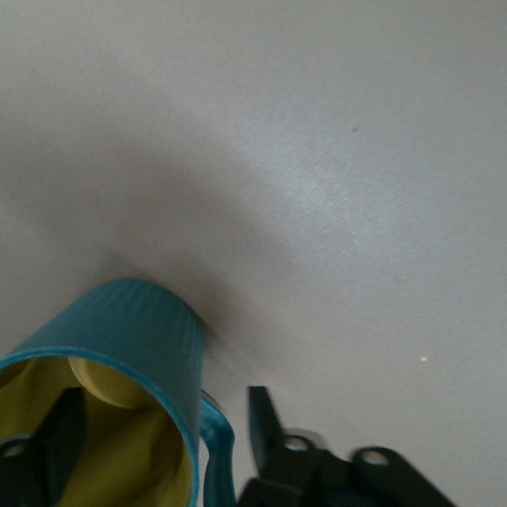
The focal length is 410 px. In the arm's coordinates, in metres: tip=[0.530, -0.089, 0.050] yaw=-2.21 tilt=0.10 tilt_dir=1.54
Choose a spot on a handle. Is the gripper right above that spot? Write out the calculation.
Handle: at (217, 444)
Spot straight below the gripper: (177, 358)
Gap right in the image ≈ 0.020 m
Gap up in the image ≈ -0.044 m
Image right, in the arm's axes = (cos(yaw), sin(yaw)) = (cos(-2.21), sin(-2.21)) = (-0.597, -0.803)
Image up, in the arm's axes = (-sin(yaw), cos(yaw)) = (0.803, -0.597)
Move = gap right * image right + gap up * image up = 0.020 * (-0.597, -0.803) + (-0.044) * (0.803, -0.597) = (-0.047, 0.010) m
Target = tip + move = (0.530, -0.089) + (-0.047, 0.010) = (0.483, -0.079) m
Distance to move = sqrt((-0.047)^2 + 0.010^2) = 0.048 m
Lined up (within 0.02 m)? 0.048 >= 0.02, so no
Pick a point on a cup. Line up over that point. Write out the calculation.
Cup: at (136, 329)
Spot straight below the gripper: (177, 358)
Gap right in the image ≈ -0.009 m
Gap up in the image ≈ 0.033 m
Image right, in the arm's axes = (cos(yaw), sin(yaw)) = (cos(-2.21), sin(-2.21)) = (-0.597, -0.803)
Image up, in the arm's axes = (-sin(yaw), cos(yaw)) = (0.803, -0.597)
Move = gap right * image right + gap up * image up = -0.009 * (-0.597, -0.803) + 0.033 * (0.803, -0.597) = (0.032, -0.012) m
Target = tip + move = (0.530, -0.089) + (0.032, -0.012) = (0.562, -0.101) m
Distance to move = sqrt(0.032^2 + (-0.012)^2) = 0.034 m
Lined up before moving (within 0.02 m)? 0.034 >= 0.02, so no
